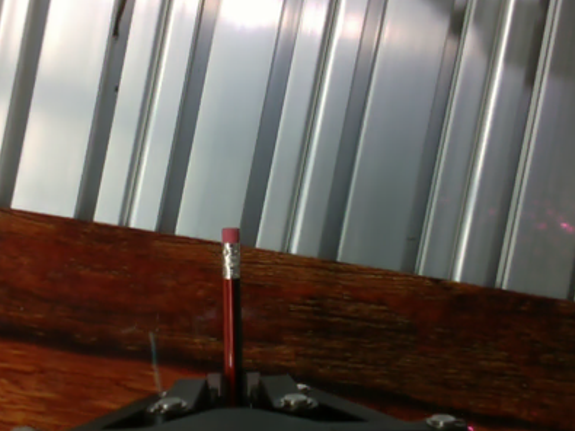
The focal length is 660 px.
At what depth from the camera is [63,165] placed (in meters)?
0.309

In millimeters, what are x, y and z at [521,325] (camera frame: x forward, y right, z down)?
(322, 111, 52)

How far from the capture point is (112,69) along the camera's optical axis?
0.311 meters

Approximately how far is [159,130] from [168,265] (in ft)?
0.214

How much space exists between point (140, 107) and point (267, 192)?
0.074 m

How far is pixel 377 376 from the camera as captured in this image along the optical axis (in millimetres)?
318

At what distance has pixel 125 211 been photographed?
312 mm

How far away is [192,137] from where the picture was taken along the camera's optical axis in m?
0.314

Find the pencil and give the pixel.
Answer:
(229,319)

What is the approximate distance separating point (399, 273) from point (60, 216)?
6.48 inches

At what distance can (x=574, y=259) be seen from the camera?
326 mm

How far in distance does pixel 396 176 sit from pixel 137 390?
160 millimetres

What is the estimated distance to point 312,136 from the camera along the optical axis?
318mm

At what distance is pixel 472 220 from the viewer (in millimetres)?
323

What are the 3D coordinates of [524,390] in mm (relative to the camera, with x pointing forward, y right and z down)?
(323, 112, 83)
